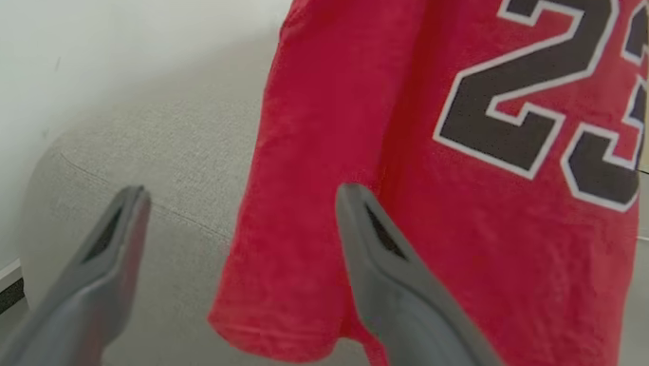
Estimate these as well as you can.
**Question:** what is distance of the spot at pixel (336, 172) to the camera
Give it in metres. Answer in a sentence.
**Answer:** The camera is separated from the spot at pixel (336, 172) by 0.222 metres.

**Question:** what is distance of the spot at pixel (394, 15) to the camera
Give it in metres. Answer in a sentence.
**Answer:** The depth of the spot at pixel (394, 15) is 0.210 metres.

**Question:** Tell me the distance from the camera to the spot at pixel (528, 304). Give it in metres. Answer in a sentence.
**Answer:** The range from the camera to the spot at pixel (528, 304) is 0.219 metres.

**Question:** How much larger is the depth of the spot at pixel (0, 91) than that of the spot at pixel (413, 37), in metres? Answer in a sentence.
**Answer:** Taking the spot at pixel (413, 37) as the reference, the spot at pixel (0, 91) is farther away by 0.279 metres.

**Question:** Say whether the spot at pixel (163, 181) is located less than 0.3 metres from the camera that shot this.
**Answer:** nope

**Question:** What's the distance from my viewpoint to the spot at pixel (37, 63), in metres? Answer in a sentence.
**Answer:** The estimated depth of the spot at pixel (37, 63) from the camera is 0.534 metres.

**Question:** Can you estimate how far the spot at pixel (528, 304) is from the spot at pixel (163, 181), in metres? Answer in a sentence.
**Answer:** The spot at pixel (163, 181) and the spot at pixel (528, 304) are 0.346 metres apart.

